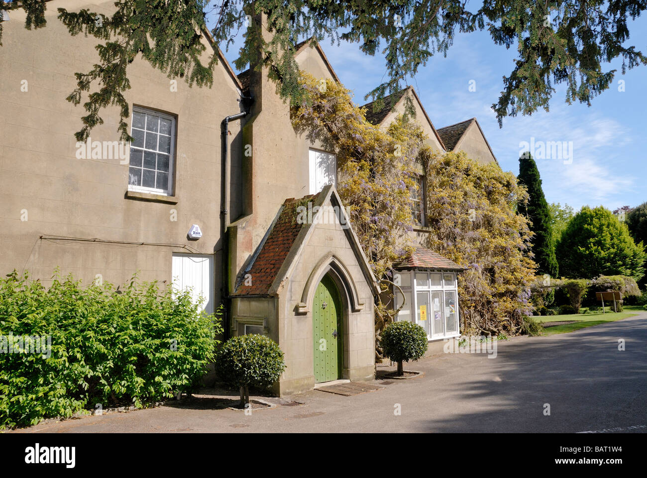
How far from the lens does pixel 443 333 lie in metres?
17.4

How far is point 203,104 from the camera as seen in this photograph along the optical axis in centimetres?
1247

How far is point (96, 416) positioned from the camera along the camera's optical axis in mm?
8500

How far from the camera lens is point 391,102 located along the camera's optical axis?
7.00 metres

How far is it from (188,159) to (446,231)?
11.6m

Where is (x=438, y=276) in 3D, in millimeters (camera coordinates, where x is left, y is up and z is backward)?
(-4514, -1459, -17484)

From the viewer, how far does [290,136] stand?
14094 millimetres

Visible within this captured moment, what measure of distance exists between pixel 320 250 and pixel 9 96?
7.70 meters

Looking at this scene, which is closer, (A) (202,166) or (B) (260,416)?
(B) (260,416)

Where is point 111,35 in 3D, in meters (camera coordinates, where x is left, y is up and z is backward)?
(5.35, 5.12, -11.20)

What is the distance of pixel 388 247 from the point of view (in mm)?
16297

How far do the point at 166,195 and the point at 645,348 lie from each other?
16.1 meters

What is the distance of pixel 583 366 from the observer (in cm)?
1271

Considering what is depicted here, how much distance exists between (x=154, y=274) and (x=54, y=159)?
3.41 metres

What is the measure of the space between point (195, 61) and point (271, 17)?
4.18 ft

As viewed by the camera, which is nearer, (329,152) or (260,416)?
(260,416)

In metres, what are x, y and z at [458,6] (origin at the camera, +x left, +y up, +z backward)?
(-2.11, 3.64, -6.96)

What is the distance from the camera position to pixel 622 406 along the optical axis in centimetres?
838

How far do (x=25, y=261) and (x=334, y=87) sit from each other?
1072 centimetres

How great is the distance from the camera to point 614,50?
20.8ft
